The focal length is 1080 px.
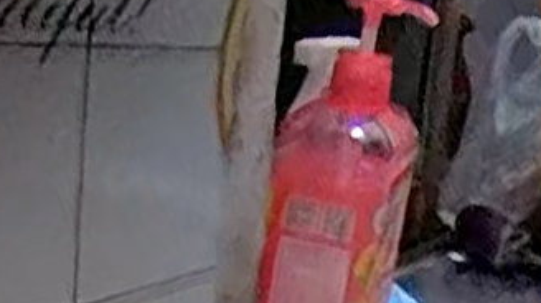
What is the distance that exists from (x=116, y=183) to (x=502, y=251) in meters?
0.820

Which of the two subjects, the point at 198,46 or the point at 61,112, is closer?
the point at 61,112

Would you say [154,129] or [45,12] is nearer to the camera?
[45,12]

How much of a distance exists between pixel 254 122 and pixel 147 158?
2.77 inches

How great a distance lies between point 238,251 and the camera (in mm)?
466

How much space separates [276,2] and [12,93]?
15.7 cm

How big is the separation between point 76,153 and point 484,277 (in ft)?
2.718

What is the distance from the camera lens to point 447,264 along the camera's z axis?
115.0 cm

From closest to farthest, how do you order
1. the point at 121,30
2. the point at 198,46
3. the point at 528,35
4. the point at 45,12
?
the point at 45,12
the point at 121,30
the point at 198,46
the point at 528,35

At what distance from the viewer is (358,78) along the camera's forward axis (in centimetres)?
61.9

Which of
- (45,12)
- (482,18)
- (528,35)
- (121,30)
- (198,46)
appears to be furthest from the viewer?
(482,18)

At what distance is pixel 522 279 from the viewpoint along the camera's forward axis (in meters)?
1.107

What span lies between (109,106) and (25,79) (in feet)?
0.133

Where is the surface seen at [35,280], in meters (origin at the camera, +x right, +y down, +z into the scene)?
(-0.077, 0.042, 0.357)

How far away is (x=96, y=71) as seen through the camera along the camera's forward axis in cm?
35.6

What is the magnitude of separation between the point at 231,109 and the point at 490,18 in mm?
1157

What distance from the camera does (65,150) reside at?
35.4 cm

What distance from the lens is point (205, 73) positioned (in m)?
0.417

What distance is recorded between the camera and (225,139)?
1.451 ft

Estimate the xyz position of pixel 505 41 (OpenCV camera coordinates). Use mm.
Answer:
(258, -120, 1174)

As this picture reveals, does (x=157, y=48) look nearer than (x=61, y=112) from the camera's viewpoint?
No

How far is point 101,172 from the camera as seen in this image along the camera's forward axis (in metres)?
0.374

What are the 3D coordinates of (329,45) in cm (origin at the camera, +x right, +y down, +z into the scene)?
(3.8, -6.8, 69.1)
